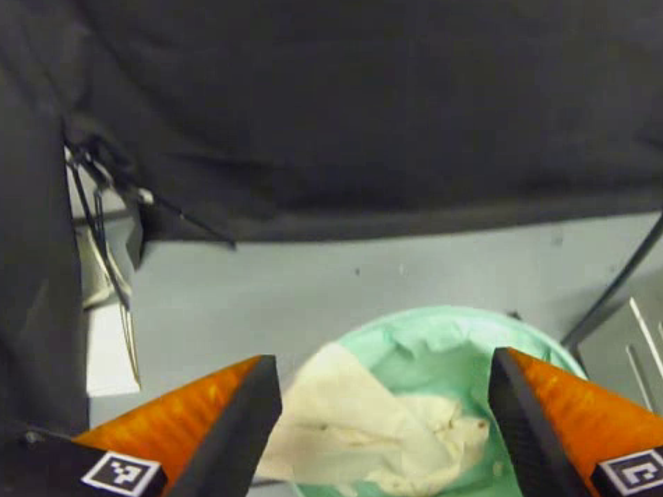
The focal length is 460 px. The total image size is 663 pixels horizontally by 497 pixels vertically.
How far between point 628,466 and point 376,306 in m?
1.111

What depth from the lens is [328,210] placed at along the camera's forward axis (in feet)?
4.062

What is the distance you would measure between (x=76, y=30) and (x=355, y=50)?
0.599 meters

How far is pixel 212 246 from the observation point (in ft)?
4.394

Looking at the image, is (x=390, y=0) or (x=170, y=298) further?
(x=170, y=298)

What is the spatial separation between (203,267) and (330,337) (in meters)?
0.449

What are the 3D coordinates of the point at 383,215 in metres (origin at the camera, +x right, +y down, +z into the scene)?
(0.146, -0.104, 1.253)

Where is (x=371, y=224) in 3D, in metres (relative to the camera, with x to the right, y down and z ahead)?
(0.115, -0.078, 1.272)

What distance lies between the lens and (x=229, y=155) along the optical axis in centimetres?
105.9

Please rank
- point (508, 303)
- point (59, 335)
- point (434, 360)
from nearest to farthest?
point (434, 360) < point (59, 335) < point (508, 303)

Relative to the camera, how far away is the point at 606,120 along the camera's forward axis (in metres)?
0.918

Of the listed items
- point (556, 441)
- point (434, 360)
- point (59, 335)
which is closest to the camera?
point (556, 441)

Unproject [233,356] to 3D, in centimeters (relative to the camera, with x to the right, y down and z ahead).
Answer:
(-25.2, 32.2, 110.7)

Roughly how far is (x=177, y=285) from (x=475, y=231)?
0.893 metres

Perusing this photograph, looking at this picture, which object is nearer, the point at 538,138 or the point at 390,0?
the point at 390,0

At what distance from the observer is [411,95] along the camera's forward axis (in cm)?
88.6

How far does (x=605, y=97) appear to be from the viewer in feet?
2.799

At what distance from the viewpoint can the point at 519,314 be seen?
43.46 inches

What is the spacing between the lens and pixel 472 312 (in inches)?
22.95

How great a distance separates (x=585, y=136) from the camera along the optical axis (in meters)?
0.966

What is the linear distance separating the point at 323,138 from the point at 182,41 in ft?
1.345

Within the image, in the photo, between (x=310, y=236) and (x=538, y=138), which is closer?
(x=538, y=138)

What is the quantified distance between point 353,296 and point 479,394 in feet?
1.831
